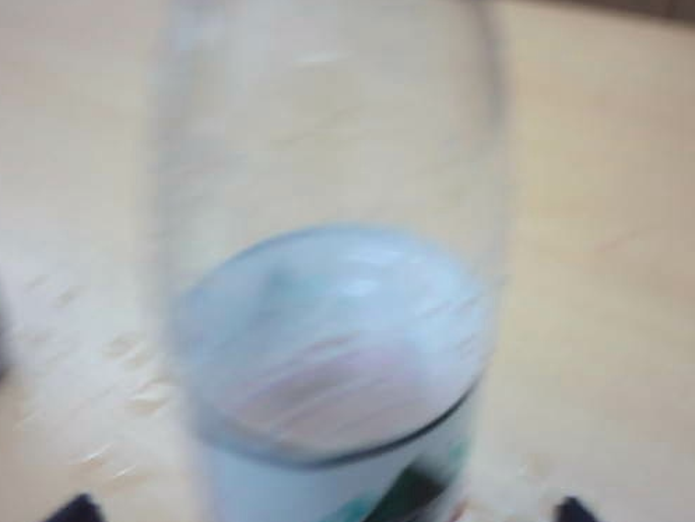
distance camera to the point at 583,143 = 18.8 inches
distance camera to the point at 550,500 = 9.4 inches
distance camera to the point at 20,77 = 22.5 inches
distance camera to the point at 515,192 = 16.6 inches
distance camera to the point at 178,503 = 9.6 inches
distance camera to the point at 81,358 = 11.9 inches
